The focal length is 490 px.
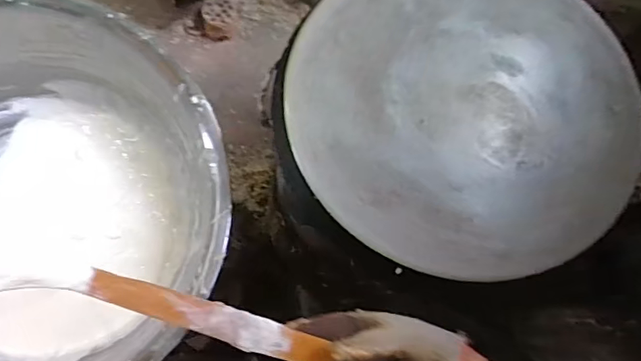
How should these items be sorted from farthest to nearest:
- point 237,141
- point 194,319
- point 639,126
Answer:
1. point 237,141
2. point 639,126
3. point 194,319

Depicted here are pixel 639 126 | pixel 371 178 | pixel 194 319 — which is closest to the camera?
pixel 194 319

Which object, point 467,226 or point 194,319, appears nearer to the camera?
point 194,319

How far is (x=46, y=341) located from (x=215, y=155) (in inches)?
15.17

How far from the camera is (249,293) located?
3.617ft

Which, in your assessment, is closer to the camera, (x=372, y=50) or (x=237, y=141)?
(x=372, y=50)

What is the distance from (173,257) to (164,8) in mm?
973

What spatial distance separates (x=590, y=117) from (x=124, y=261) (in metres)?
0.631

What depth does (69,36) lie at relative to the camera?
659 mm

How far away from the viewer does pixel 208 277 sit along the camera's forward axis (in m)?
0.607

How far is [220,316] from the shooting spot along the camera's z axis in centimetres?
43.0

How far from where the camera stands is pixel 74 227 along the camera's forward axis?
2.400ft

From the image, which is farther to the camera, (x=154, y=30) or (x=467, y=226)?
(x=154, y=30)

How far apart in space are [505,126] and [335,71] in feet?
0.615

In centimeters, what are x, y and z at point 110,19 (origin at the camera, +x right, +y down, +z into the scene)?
(-28.5, -21.8, 64.0)

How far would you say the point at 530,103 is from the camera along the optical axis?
0.580 metres

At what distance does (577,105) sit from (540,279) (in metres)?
0.543

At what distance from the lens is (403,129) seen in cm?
55.3

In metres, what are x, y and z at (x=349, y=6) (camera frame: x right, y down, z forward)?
(0.028, -0.197, 0.592)

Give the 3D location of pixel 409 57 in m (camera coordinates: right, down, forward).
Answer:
(0.093, -0.133, 0.580)

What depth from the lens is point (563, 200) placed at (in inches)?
22.64

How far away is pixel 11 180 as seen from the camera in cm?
71.5

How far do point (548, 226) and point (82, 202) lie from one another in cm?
64.3
